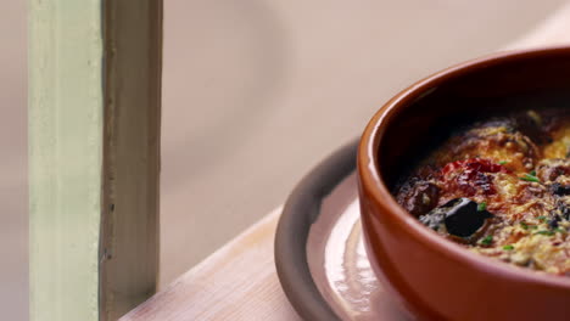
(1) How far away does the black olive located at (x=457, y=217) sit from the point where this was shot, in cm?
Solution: The camera is 35.8 cm from the black olive located at (x=457, y=217).
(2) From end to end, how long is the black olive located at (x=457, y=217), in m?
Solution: I'd say 0.023 m.
